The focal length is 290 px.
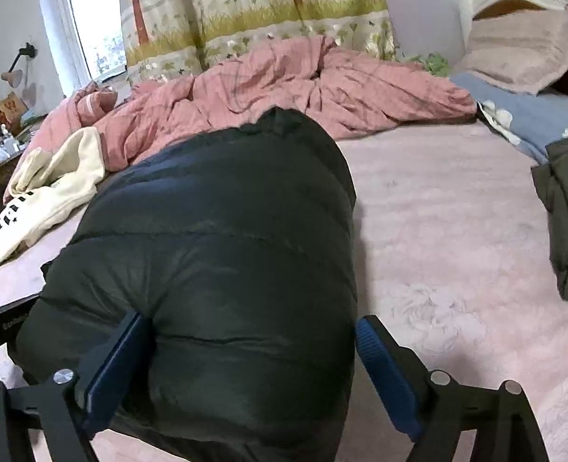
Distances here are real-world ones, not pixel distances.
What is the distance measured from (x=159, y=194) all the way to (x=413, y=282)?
182 millimetres

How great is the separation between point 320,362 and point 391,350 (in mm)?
25

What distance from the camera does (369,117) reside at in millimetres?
498

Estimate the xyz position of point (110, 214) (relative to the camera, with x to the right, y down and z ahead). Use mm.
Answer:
(-89, -9, 130)

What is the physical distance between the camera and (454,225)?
24.6cm

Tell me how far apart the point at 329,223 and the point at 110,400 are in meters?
0.12

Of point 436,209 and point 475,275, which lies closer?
point 475,275

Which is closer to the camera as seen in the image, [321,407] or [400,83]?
[321,407]

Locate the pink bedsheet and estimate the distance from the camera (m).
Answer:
(464, 298), 0.176 m

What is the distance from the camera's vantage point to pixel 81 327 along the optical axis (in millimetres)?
99

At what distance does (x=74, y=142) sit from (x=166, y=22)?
2.393 feet

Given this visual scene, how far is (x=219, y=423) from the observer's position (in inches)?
2.85

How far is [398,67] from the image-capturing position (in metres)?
0.50

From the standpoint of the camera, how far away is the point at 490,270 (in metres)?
0.19

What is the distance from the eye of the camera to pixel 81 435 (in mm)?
40

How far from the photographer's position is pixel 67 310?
0.10 m

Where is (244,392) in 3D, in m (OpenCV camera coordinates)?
(-0.011, 0.049, 0.077)

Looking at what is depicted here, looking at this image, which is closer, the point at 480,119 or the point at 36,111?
the point at 480,119
